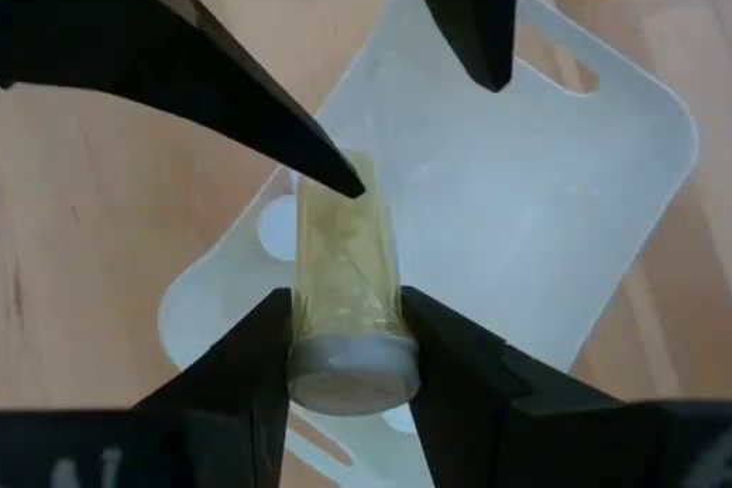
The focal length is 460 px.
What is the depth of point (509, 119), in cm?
25.3
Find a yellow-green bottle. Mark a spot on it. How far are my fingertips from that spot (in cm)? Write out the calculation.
Where the fingertips would meet: pixel (350, 313), depth: about 10.9 cm
Yellow-green bottle: pixel (340, 263), depth: about 10.3 cm
Forward = object depth - fingertip depth = 10.3 - 10.9 = -0.6 cm
Right of the fingertips: about -0.3 cm
Down from the fingertips: about -1.2 cm
Straight-line distance = sqrt(forward^2 + right^2 + down^2) = sqrt((-0.6)^2 + (-0.3)^2 + (-1.2)^2) = 1.4 cm
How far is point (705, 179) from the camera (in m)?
0.265
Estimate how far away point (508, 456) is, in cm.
6.2
